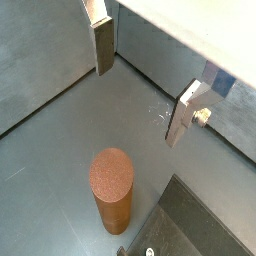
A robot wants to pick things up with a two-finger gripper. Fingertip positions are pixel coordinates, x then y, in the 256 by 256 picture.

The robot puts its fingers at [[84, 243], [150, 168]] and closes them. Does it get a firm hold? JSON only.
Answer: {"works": true}

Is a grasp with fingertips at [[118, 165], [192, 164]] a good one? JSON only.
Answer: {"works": false, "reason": "finger_hits_object"}

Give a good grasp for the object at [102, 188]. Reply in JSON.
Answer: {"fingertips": [[83, 196], [141, 183]]}

